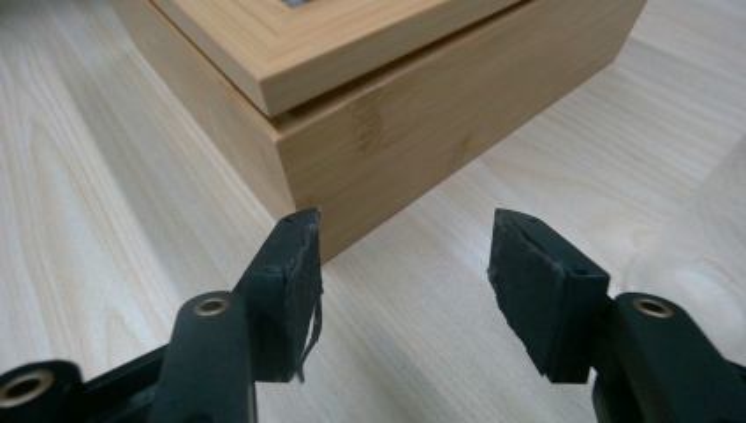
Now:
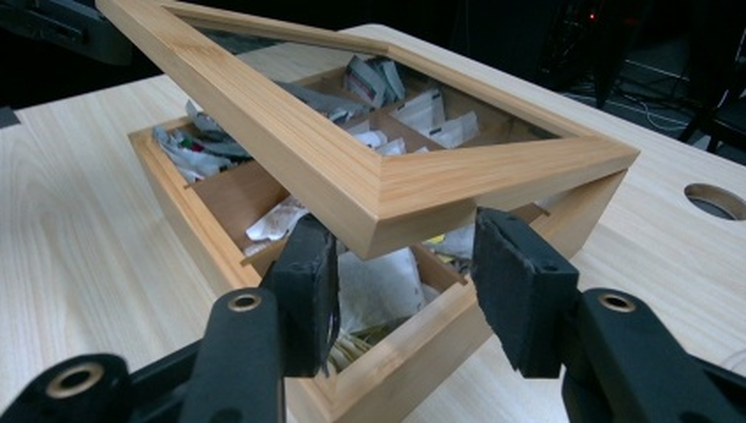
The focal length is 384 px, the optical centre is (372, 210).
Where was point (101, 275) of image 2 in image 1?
[67, 100]
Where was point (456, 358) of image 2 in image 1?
[455, 148]
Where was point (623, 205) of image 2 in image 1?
[670, 19]
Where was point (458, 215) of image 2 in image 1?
moved
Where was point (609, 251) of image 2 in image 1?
[647, 63]
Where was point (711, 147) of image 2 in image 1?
out of view
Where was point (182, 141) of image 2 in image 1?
out of view
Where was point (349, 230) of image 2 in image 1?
moved
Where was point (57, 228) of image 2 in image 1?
[17, 59]
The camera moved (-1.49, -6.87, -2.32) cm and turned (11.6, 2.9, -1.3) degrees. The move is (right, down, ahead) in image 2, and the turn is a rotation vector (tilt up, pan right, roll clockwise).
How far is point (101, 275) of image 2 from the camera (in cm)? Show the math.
Match in image 1: (67, 100)
Lens distortion: small
Without the rotation = (67, 100) rotated by (-11.6, -2.9, 1.3) degrees = (49, 171)
Disparity in y = 171 − 275 = -104 px
Pixels from centre = 171 − 210 = -39 px
Depth = (focal length × move down − pixels from centre × move ahead) / disparity = (384 × (-6.87) − (-39) × (-2.32)) / (-104) = (-2638.08 − 90.48) / (-104) = -2728.56 / (-104) = 26.2 cm
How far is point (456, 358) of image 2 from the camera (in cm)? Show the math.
Match in image 1: (455, 148)
Lens distortion: small
Without the rotation = (455, 148) rotated by (-11.6, -2.9, 1.3) degrees = (434, 228)
Disparity in y = 228 − 358 = -130 px
Pixels from centre = 228 − 210 = 18 px
Depth = (focal length × move down − pixels from centre × move ahead) / disparity = (384 × (-6.87) − 18 × (-2.32)) / (-130) = (-2638.08 − (-41.76)) / (-130) = -2596.32 / (-130) = 20.0 cm
